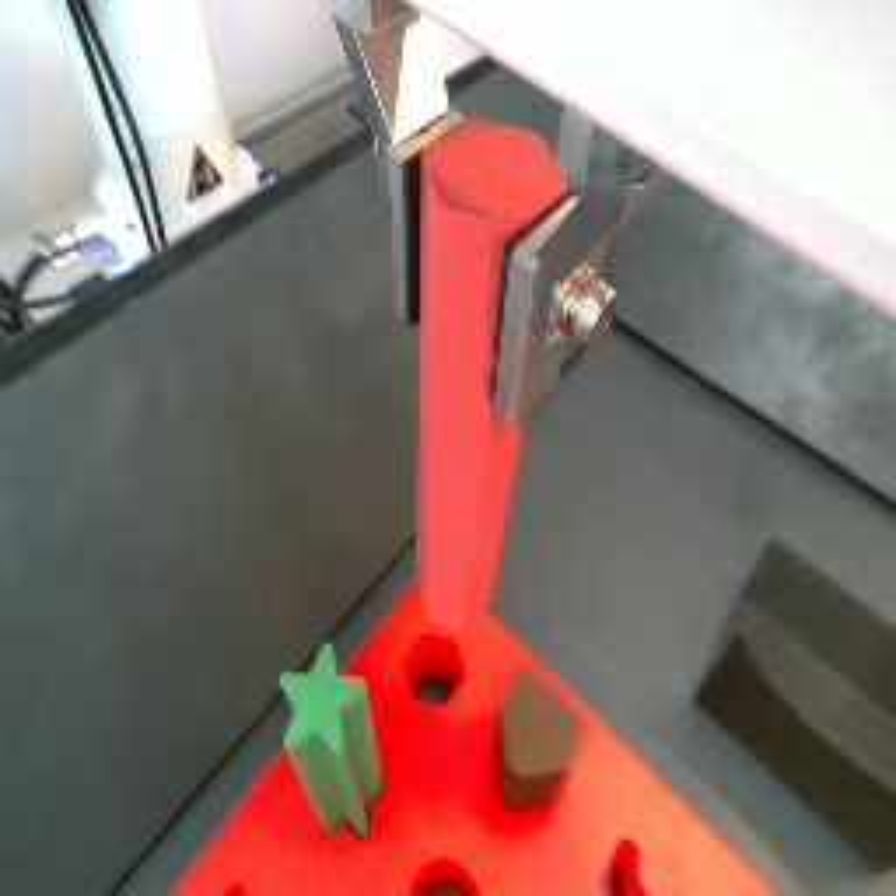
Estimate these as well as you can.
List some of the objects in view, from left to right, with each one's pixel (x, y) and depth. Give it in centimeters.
1. green star-shaped block: [330, 736]; 21.1 cm
2. red board with holes: [439, 820]; 29.0 cm
3. dark brown curved block: [537, 733]; 26.3 cm
4. dark brown curved block: [803, 680]; 37.3 cm

